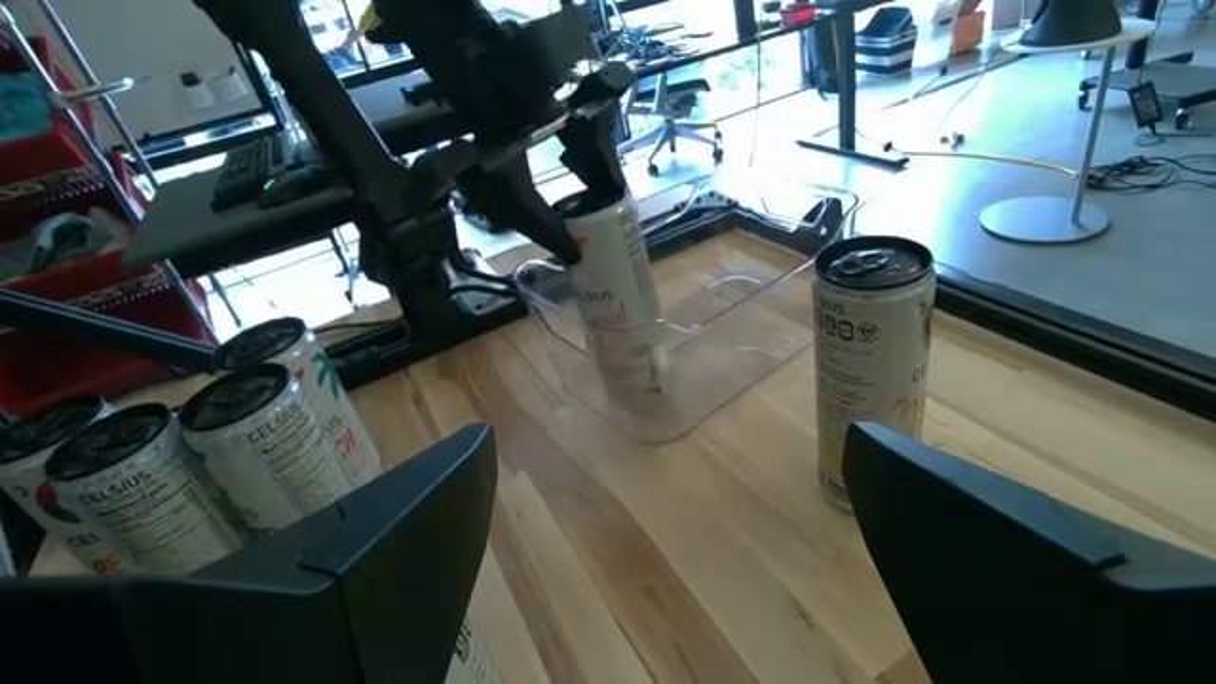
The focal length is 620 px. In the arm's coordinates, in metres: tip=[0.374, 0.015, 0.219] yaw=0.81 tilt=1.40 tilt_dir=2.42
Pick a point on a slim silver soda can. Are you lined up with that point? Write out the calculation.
Slim silver soda can: at (618, 303)
Spot straight below the gripper: below the picture
Error right in the picture ≈ -0.038 m
Error up in the picture ≈ 0.284 m
Picture right, in the arm's axes = (cos(yaw), sin(yaw)) = (cos(0.81), sin(0.81)) = (0.689, 0.724)
Picture up, in the arm's axes = (-sin(yaw), cos(yaw)) = (-0.724, 0.689)
Move = error right × picture right + error up × picture up = -0.038 × (0.689, 0.724) + 0.284 × (-0.724, 0.689) = (-0.232, 0.168) m
Target = tip + move = (0.374, 0.015) + (-0.232, 0.168) = (0.142, 0.183) m
Distance to move = √((-0.232)² + 0.168²) = 0.286 m
Lined up (within 0.02 m)? 0.286 ≥ 0.02, so no
